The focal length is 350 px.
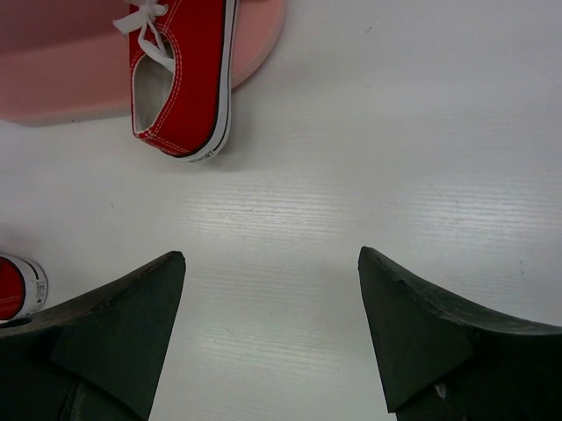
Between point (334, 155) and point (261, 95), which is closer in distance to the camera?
point (334, 155)

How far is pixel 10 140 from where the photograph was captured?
0.41 metres

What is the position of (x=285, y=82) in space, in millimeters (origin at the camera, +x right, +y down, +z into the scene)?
(3, -120, 318)

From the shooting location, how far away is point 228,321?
0.32 m

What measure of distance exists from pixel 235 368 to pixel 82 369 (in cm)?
25.9

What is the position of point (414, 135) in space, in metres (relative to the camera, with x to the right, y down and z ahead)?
(0.108, -0.064, 0.283)

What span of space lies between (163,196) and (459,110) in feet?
0.91

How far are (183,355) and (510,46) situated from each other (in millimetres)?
384

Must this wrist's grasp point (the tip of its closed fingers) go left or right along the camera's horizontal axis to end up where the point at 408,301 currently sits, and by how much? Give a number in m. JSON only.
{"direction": "right", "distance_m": 0.038}

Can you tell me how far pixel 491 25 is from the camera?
274mm

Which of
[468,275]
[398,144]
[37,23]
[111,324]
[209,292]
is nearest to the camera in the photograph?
[111,324]

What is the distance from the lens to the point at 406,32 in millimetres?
292

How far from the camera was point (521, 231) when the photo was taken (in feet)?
0.84

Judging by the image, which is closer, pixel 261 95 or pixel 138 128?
pixel 138 128

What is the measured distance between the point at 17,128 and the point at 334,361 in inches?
17.37

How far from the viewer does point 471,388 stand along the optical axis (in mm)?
63

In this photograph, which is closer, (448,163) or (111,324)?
(111,324)

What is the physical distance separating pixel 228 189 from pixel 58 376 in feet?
0.87

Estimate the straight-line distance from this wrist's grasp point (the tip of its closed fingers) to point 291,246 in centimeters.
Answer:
15.7

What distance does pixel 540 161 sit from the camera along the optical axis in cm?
25.7

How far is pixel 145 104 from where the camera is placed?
251 mm

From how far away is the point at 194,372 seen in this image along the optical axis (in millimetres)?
321

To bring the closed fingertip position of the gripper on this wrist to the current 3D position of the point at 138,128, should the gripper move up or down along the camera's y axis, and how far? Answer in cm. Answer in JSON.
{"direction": "up", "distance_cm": 7.8}

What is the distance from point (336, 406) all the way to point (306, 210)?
165mm

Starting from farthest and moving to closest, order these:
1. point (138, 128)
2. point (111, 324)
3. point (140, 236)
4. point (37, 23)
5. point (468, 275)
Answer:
point (37, 23) > point (140, 236) > point (468, 275) > point (138, 128) > point (111, 324)

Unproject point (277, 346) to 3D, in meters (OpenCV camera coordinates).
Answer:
(-0.005, 0.117, 0.301)

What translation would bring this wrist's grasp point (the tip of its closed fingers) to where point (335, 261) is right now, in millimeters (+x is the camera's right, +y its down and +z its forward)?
(49, 22, 144)
